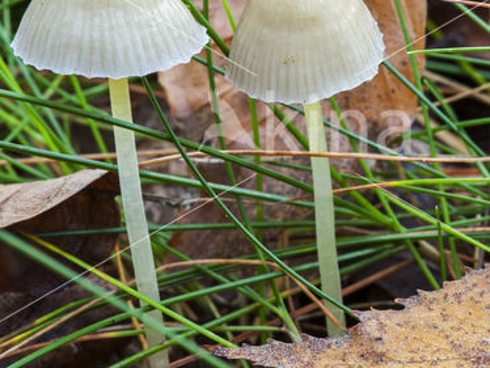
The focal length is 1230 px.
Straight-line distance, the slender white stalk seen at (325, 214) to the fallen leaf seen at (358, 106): 3 cm.
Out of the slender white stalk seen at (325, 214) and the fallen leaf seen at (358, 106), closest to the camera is the slender white stalk.
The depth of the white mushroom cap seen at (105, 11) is 11 cm.
